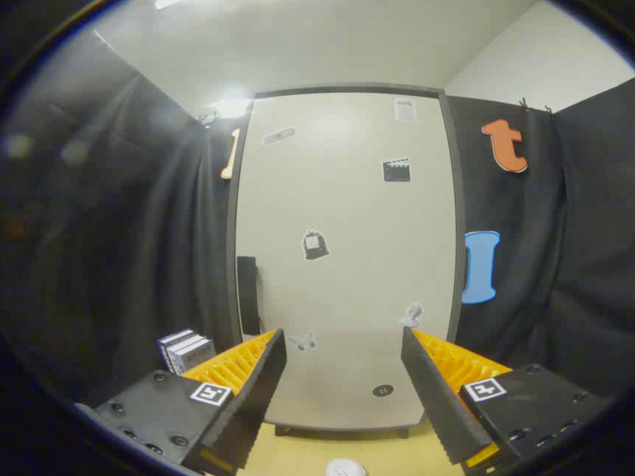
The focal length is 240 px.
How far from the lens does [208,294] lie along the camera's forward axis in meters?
1.08

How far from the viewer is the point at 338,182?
36.5 cm

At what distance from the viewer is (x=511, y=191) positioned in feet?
2.57

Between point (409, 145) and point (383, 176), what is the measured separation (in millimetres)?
78

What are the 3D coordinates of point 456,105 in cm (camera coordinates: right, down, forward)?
(65.3, -75.5, 87.0)

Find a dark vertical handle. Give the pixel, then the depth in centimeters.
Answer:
[248,295], 35.3 centimeters

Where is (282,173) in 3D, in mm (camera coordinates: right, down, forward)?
(-60, -120, 380)

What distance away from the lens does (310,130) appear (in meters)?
0.38

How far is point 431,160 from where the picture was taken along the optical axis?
34.2 cm

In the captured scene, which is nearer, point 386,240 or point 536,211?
point 386,240

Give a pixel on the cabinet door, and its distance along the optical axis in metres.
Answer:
(349, 212), 0.361 metres

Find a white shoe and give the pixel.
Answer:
(345, 474)

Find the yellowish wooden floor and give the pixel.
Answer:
(298, 456)

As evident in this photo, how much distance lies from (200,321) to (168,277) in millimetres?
345

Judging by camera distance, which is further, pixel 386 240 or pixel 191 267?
pixel 191 267

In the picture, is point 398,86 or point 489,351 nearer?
point 398,86

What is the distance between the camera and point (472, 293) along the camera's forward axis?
817mm

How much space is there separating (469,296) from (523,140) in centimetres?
89.9

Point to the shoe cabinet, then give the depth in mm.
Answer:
(346, 256), 359 mm

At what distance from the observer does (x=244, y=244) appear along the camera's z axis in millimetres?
386

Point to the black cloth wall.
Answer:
[571,256]

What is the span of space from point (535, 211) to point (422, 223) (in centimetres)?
89.5

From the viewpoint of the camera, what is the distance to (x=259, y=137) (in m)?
0.39
